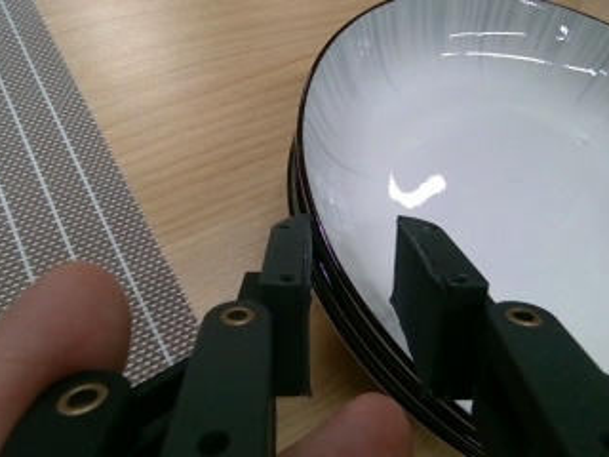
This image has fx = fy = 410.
- The plate at 524,191 — depth?
a. 39.3cm
b. 25.2cm
c. 16.2cm
d. 61.1cm
- c
- What's the z-distance of the point at 240,265 from the camera?
a. 42.6cm
b. 14.5cm
c. 24.8cm
- b
- What's the range from the camera to the point at 244,229?
a. 15.3cm
b. 43.2cm
c. 9.1cm
d. 25.7cm
- a
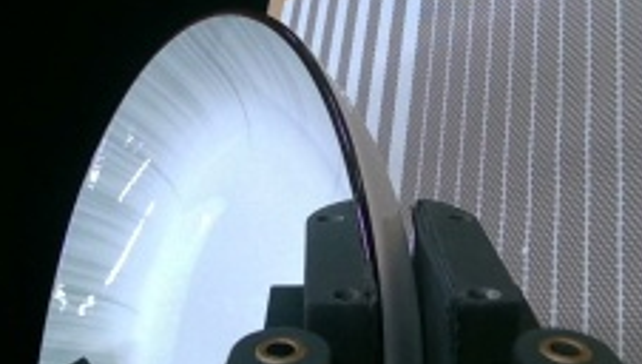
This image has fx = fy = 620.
- The placemat at 572,89 — depth?
a. 11.9cm
b. 55.5cm
c. 120.1cm
d. 25.7cm
- d
- What's the z-distance of the point at 509,345 from the camera?
a. 7.5cm
b. 3.8cm
- a
- What's the range from the camera to the point at 461,1?
a. 135.3cm
b. 16.4cm
c. 66.9cm
d. 33.1cm
- d
